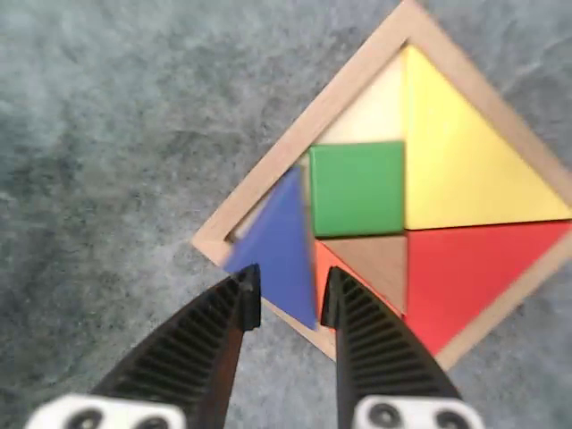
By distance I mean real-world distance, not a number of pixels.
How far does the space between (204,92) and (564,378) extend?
206mm

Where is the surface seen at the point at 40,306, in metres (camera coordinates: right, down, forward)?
(-0.108, 0.043, 0.182)

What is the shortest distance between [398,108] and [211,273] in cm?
10.4

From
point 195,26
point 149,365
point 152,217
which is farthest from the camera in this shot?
point 152,217

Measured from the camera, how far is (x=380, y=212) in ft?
0.55

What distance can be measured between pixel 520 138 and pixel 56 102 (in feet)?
0.62

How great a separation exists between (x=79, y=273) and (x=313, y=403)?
4.78 inches

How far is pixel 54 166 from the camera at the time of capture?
17.5cm

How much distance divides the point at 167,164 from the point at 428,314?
12.8 centimetres

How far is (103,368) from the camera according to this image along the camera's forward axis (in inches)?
7.35

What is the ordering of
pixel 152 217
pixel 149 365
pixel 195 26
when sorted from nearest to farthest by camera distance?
pixel 149 365 → pixel 195 26 → pixel 152 217

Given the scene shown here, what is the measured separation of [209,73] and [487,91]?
0.11 m

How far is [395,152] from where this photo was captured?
0.16 metres

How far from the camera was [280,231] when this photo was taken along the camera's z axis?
0.548 feet

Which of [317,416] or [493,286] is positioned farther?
[317,416]

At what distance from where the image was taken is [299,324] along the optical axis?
17.6 cm

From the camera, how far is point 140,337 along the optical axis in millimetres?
184

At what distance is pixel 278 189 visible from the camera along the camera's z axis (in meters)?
0.17

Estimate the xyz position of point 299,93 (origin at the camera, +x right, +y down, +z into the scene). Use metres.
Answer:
(0.007, -0.047, 0.164)

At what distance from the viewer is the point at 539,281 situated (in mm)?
170

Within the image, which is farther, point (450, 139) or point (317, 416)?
point (317, 416)

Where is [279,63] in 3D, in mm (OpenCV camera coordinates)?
(-1, -58, 162)
